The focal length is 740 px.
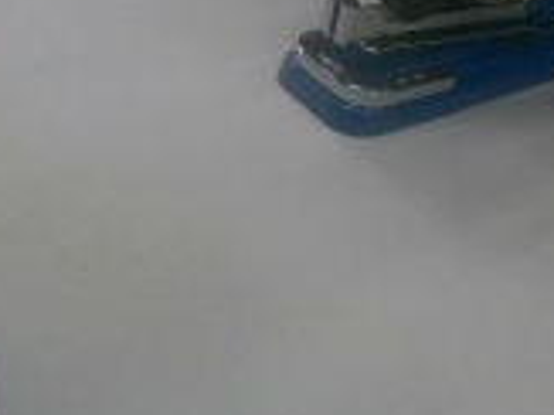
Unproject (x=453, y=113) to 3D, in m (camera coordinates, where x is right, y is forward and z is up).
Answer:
(0.069, 0.300, 0.036)

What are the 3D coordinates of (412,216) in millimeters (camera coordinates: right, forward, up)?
(44, 245, -3)

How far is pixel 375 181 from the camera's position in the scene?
25.9 cm

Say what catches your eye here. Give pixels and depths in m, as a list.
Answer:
- stapler (470,42): 0.307 m

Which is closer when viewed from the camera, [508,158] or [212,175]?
[212,175]

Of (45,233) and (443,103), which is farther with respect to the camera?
(443,103)

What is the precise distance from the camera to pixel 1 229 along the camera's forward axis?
218 millimetres

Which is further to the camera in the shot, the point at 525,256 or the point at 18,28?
the point at 18,28

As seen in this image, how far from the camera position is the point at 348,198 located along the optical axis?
0.249 m

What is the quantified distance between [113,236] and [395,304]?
0.086 meters

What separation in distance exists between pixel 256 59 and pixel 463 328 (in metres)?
0.158

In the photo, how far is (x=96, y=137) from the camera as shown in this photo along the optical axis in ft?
0.857

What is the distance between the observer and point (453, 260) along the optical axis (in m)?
0.230

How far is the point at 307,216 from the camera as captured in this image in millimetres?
239

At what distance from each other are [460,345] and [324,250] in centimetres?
5.0

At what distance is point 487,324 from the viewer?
0.688 ft

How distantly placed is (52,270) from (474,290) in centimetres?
12.3

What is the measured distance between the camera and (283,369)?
0.189 meters
